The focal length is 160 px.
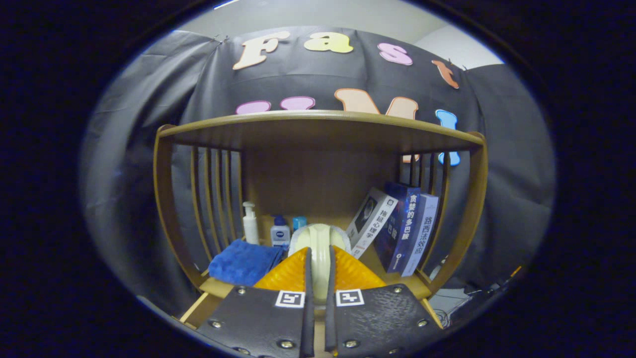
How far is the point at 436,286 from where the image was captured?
21.3 centimetres

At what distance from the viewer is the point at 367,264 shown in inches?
15.77

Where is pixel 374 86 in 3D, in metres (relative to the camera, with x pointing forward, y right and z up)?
(0.507, 0.210, 0.454)

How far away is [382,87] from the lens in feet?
1.665

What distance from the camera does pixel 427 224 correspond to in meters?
0.283

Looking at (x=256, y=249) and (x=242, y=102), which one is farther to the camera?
(x=242, y=102)

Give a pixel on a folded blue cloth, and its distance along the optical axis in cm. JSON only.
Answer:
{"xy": [244, 261], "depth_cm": 30.9}

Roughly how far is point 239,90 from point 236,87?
34mm

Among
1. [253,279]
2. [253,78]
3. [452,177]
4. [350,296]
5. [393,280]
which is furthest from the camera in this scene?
[452,177]

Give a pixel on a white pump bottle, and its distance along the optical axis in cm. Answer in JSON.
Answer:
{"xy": [250, 223], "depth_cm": 44.6}

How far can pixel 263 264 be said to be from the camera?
310 millimetres

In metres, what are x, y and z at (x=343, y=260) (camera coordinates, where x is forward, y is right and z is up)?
(0.110, 0.016, -0.065)

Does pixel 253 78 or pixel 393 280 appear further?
pixel 253 78

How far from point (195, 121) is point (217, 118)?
0.546 meters

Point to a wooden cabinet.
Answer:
[169, 198]

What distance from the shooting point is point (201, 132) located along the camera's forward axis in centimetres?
18.6

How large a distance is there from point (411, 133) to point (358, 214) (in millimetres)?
349

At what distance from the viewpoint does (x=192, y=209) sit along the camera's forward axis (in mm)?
509

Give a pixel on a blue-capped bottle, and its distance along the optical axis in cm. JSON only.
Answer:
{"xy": [280, 231], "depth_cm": 45.8}

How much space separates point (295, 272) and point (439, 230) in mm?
334

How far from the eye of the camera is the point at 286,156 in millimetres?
501

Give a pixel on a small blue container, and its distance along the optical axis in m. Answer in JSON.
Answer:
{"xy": [299, 222], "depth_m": 0.434}
